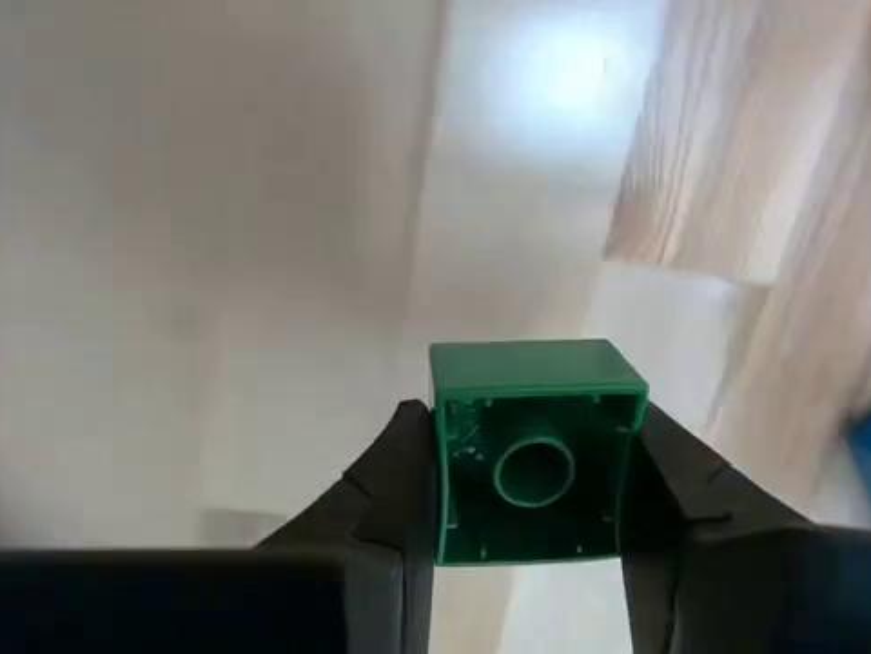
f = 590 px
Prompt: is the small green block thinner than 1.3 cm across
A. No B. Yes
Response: A. No

